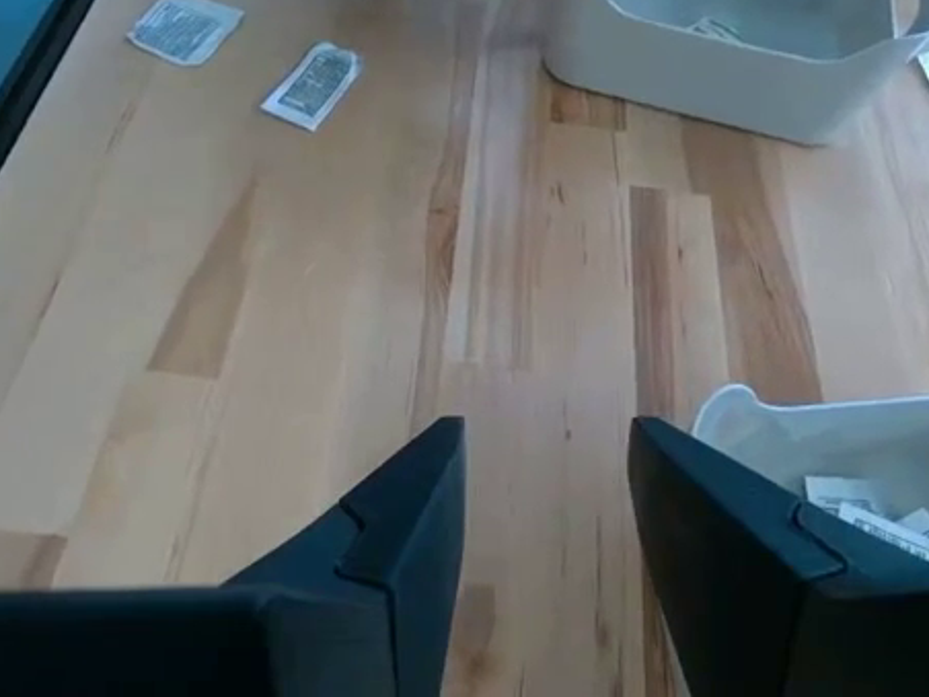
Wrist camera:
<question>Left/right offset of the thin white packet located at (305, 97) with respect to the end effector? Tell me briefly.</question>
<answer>Probably 114 millimetres left.</answer>
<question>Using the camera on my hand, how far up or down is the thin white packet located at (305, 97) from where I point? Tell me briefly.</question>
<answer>Go 46 millimetres up.</answer>
